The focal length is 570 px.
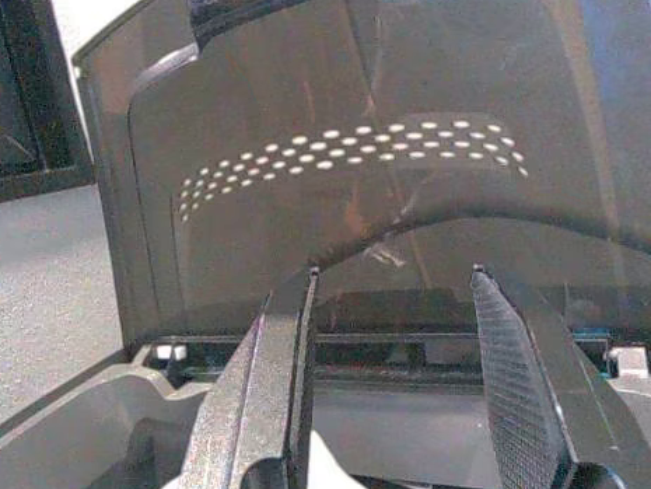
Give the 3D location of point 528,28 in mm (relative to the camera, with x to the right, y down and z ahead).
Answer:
(122, -130, 328)

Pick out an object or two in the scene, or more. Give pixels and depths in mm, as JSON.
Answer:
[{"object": "raised lid", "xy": [380, 160], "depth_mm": 400}]

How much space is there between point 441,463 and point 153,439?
0.218 metres

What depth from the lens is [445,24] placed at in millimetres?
351

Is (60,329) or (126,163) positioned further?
(60,329)

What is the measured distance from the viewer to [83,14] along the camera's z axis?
0.665 meters

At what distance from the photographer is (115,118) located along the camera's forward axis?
494mm

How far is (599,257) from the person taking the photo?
0.338 m

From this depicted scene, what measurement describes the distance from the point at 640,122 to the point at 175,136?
0.345m

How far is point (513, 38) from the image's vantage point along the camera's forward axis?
334 mm

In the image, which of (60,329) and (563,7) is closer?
(563,7)

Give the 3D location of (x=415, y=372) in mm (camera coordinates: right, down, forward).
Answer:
(60, 84, 382)

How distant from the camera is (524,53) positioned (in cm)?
33.4

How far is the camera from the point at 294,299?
96 millimetres

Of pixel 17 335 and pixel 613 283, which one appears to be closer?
pixel 613 283

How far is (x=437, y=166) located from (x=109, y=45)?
30.8cm

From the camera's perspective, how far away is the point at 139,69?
0.476 metres

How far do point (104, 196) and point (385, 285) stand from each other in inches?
10.65
